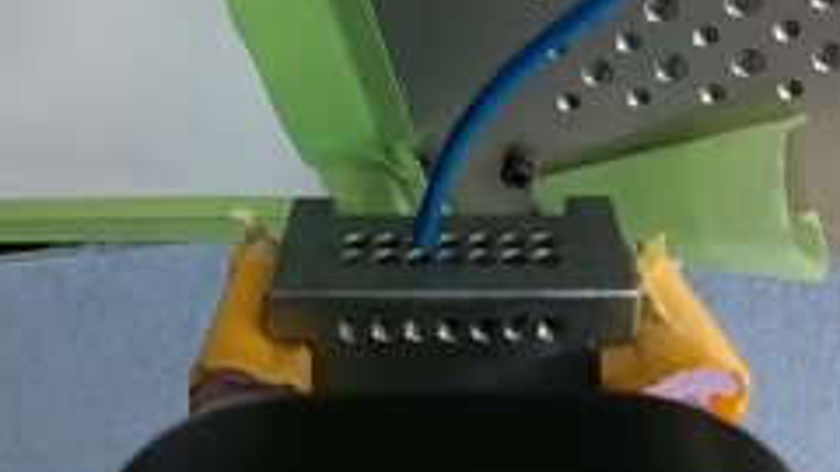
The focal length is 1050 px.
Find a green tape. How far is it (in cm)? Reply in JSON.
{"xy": [698, 190], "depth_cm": 30.8}
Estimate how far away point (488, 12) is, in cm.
29.2
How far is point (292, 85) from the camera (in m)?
0.329
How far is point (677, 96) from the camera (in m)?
0.297
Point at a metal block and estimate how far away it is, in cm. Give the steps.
Pixel: (491, 309)
Opposite edges: (271, 295), (638, 295)
Span in the image = 638 - 271 = 367 px
Real span ~ 4.0 cm
Distance from the camera = focal length * real span / span in the image = 1050 * 4.0 / 367 = 11.4 cm
